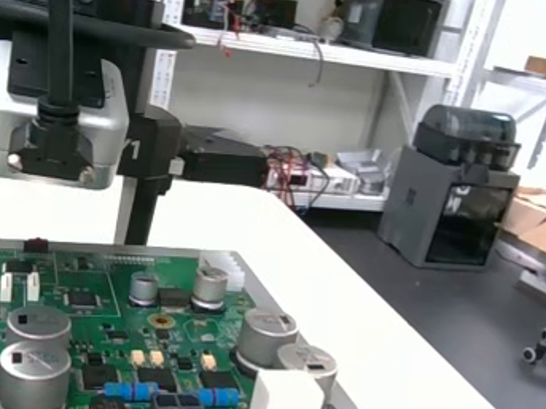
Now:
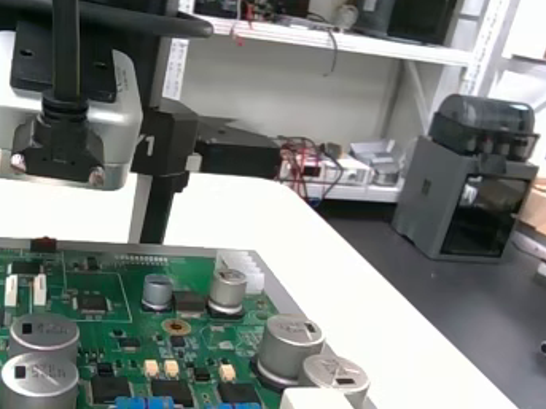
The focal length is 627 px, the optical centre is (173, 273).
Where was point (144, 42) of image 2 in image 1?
[130, 52]
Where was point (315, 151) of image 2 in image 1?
[302, 161]
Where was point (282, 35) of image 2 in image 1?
[269, 46]
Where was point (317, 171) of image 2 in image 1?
[304, 179]
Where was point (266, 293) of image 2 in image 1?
[246, 290]
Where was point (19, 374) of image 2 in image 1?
[16, 360]
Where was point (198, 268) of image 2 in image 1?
[182, 267]
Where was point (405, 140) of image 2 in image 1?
[390, 150]
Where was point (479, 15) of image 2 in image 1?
[462, 27]
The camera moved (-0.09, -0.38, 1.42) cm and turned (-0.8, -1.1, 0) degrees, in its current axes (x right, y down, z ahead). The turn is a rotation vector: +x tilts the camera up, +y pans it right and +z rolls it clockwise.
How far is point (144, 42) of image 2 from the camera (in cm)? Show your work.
Same point in image 1: (130, 52)
Lens distortion: small
Without the rotation = (130, 52) rotated by (0.8, 1.1, 0) degrees = (142, 42)
Shift in x = 142 - 144 = -2 px, too small to triangulate
Estimated depth ≈ 20.5 cm
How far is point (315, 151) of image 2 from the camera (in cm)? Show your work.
Same point in image 1: (302, 161)
Lens distortion: small
Without the rotation = (302, 161) rotated by (0.8, 1.1, 0) degrees = (315, 151)
Shift in x = 315 - 315 = 0 px, too small to triangulate
Estimated depth ≈ 290.4 cm
